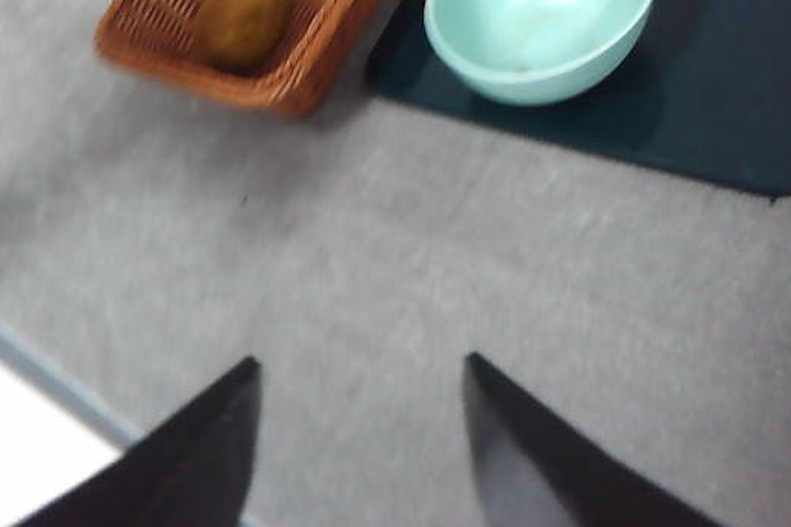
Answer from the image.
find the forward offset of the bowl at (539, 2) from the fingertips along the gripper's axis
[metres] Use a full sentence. The forward distance from the fingertips along the gripper's pointing direction to the bowl at (539, 2) is 0.333 m.
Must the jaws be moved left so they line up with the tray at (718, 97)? Nope
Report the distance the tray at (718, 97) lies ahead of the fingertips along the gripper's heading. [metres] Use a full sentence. The axial distance from the jaws to the tray at (718, 97) is 0.251 m.
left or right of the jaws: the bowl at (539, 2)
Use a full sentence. Compared with the jaws, the bowl at (539, 2) is off to the right.
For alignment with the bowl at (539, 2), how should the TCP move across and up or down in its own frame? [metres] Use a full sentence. The alignment correction needed for the bowl at (539, 2) in the gripper's frame is 0.110 m to the right and 0.041 m up.
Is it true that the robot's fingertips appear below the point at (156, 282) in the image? Yep.
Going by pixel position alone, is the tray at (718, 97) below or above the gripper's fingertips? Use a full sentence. In the image, the tray at (718, 97) is above the gripper's fingertips.
